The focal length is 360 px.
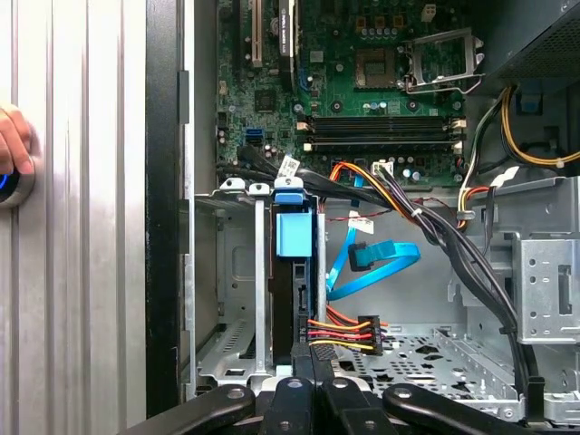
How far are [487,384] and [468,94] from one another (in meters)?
0.270

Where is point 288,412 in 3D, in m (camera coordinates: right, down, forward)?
(0.000, 0.052, 0.097)

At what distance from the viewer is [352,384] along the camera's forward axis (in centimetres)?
11.7

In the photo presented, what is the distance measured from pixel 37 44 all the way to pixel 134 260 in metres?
0.262

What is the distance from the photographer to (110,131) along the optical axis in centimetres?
38.6

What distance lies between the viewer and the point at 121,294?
38.2 centimetres

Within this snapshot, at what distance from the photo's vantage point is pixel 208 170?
1.094 ft

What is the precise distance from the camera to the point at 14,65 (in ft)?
1.290

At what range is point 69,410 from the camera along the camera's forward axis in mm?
383

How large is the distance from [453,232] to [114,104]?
0.360 m

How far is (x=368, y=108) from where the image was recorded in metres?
0.357

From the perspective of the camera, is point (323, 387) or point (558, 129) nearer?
point (323, 387)

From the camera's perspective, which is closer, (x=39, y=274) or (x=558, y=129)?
(x=558, y=129)

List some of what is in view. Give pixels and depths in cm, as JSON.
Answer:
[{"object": "green motherboard", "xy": [363, 91], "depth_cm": 35.6}, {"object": "disk", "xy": [294, 272], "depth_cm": 22.2}]

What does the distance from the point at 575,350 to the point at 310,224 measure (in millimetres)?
175

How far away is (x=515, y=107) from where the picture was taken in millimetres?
360

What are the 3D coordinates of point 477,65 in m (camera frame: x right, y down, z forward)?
(0.174, -0.143, 0.327)

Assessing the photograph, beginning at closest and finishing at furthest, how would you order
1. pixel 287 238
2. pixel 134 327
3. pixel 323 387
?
1. pixel 323 387
2. pixel 287 238
3. pixel 134 327
